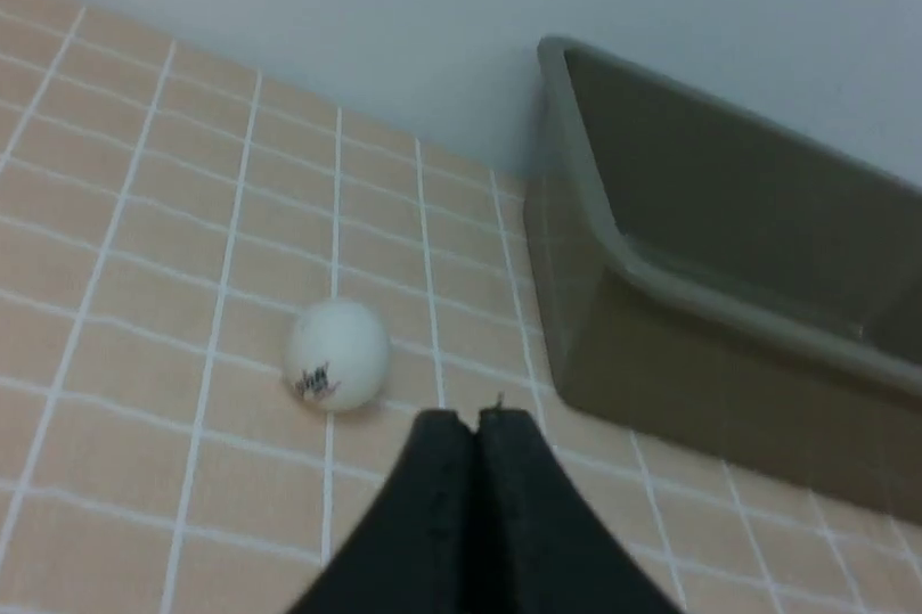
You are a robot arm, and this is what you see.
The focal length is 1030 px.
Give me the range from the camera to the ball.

36.8 centimetres

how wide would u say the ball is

3.9 centimetres

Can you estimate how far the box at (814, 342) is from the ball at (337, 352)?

18.4 centimetres

